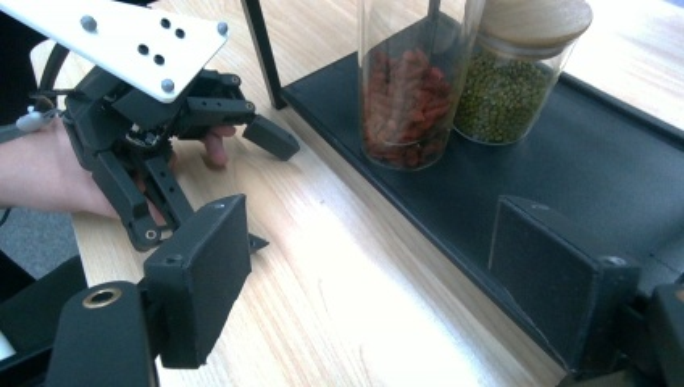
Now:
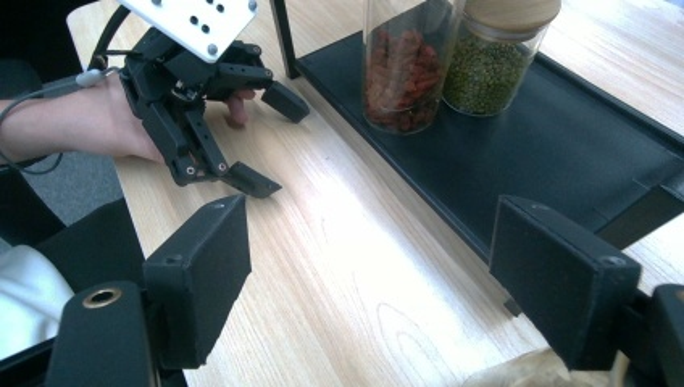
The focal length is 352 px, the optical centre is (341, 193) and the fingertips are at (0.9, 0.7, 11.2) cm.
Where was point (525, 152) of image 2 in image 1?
[555, 185]
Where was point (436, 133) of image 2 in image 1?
[448, 166]
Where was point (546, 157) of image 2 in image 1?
[580, 190]
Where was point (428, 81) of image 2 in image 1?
[438, 109]
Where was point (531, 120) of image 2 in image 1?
[557, 146]
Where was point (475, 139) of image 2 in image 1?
[493, 172]
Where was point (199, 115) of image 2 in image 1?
[163, 163]
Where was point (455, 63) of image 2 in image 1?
[467, 86]
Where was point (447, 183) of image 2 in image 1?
[467, 228]
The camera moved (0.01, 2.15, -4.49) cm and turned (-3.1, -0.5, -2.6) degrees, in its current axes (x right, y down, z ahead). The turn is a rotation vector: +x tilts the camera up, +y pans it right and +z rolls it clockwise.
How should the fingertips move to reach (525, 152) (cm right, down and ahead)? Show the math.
In image 1: (555, 185)
Lens distortion: small
Corrected for the turn = (555, 185) rotated by (3.1, 0.5, 2.6) degrees = (560, 176)
Parallax in x = 560 - 525 = 35 px
Pixels from centre = 560 - 341 = 219 px
Depth = (focal length × move right - pixels from centre × move ahead) / parallax = (352 × 0.01 - 219 × (-4.49)) / 35 = (3.52 - (-983.31)) / 35 = 986.83 / 35 = 28.2 cm
Right of the camera = (x - centre x) × depth / focal length = (525 - 341) × 28.2 / 352 = 14.7 cm
Down from the camera = (y - centre y) × depth / focal length = (152 - 193) × 28.2 / 352 = -3.3 cm
From the fingertips = (right, down, depth) - fingertips = (14.7, -3.3, 28.2) - (0.9, 0.7, 11.2) = (13.8, -4.0, 17.0) cm
Would closing now pinch that exact spot? no
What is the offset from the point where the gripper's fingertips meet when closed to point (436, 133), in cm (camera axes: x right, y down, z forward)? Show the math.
In image 1: (448, 166)
Lens distortion: small
Corrected for the turn = (448, 166) rotated by (3.1, 0.5, 2.6) degrees = (453, 152)
Parallax in y = 152 - 133 = 19 px
Pixels from centre = 152 - 193 = -41 px
Depth = (focal length × move down - pixels from centre × move ahead) / parallax = (352 × 2.15 - (-41) × (-4.49)) / 19 = (756.8 - 184.09) / 19 = 572.71 / 19 = 30.1 cm
Right of the camera = (x - centre x) × depth / focal length = (436 - 341) × 30.1 / 352 = 8.1 cm
Down from the camera = (y - centre y) × depth / focal length = (133 - 193) × 30.1 / 352 = -5.1 cm
From the fingertips = (right, down, depth) - fingertips = (8.1, -5.1, 30.1) - (0.9, 0.7, 11.2) = (7.2, -5.8, 18.9) cm
Would closing now pinch that exact spot? no
